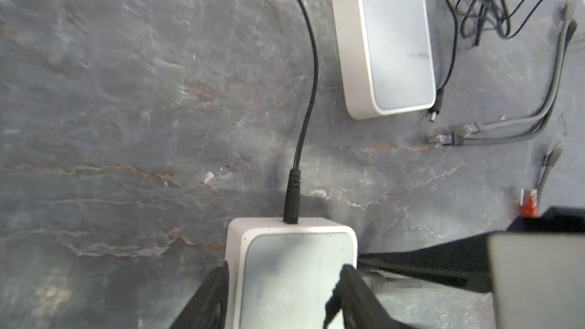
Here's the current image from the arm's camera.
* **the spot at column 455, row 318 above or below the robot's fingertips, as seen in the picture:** below
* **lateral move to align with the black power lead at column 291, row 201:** 8mm to the right
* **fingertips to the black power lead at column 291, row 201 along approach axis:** 36mm
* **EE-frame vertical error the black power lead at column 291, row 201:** 10mm up
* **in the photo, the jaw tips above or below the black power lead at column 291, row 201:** below
